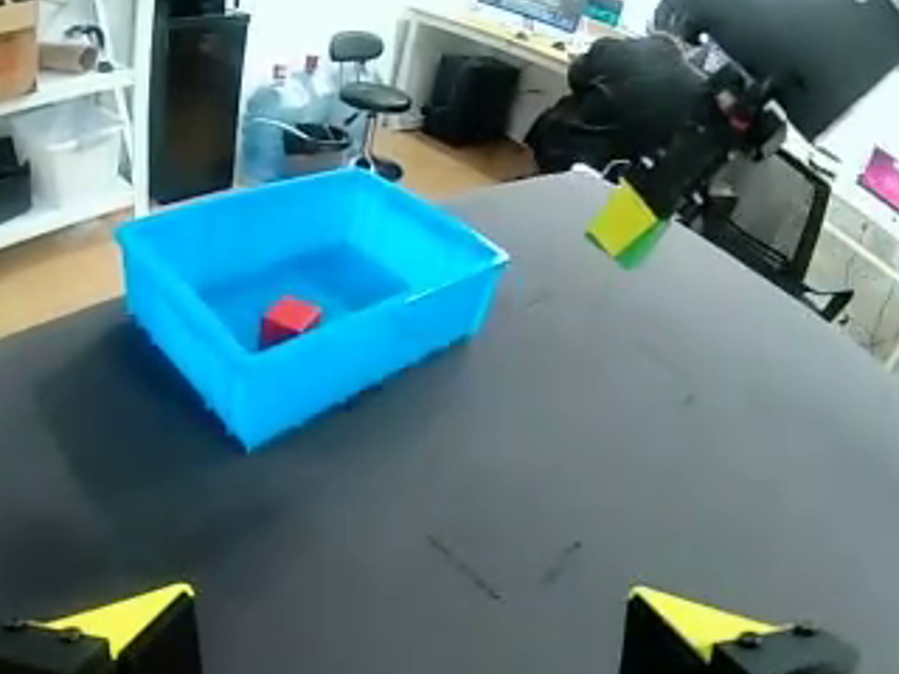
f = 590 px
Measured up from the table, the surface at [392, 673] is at 0 mm.
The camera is 263 mm above the table.
